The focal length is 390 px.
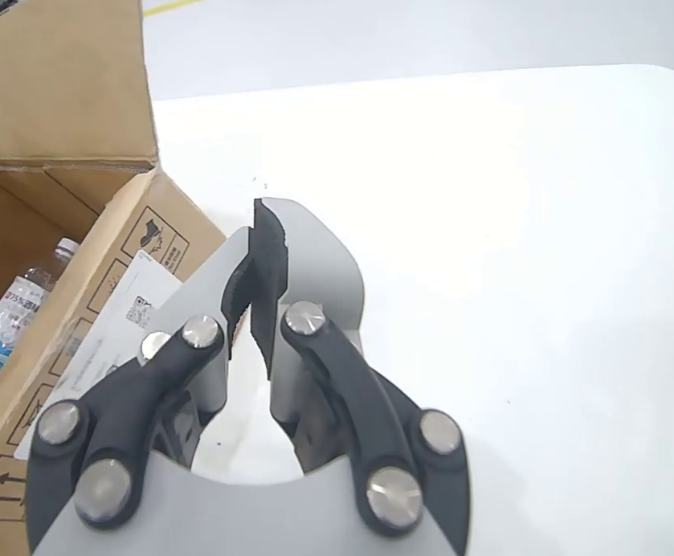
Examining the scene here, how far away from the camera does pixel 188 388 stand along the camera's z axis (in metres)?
0.076

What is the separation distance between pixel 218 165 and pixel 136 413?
41.3 cm

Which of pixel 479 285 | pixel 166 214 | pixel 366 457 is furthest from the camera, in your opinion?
pixel 479 285

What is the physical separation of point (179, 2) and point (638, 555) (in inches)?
121.87

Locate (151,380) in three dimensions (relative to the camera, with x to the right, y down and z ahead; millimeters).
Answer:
(-35, 20, 70)

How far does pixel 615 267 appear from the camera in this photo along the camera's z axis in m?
0.275

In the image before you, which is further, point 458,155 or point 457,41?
point 457,41

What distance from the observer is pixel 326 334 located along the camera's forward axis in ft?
0.284

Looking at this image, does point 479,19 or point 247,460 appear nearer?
point 247,460

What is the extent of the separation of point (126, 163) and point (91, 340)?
12.1cm

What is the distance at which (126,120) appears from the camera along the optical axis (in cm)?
21.7

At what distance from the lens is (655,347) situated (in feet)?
0.823

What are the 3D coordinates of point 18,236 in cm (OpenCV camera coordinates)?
(-34.3, -4.0, 35.2)

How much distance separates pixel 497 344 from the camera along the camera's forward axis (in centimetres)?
27.2

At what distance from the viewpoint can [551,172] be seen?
1.032ft

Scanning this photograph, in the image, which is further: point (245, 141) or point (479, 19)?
point (479, 19)

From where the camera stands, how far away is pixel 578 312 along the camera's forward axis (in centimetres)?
27.0

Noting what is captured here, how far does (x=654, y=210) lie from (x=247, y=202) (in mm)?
328

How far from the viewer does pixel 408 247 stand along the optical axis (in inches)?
12.62

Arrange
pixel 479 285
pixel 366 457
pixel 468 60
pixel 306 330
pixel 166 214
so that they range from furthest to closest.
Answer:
pixel 468 60 > pixel 479 285 > pixel 166 214 > pixel 306 330 > pixel 366 457

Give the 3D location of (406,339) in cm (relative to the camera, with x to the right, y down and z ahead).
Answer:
(4.5, 4.2, 28.6)

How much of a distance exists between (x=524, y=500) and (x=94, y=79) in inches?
14.01

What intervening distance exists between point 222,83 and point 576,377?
71.96 inches
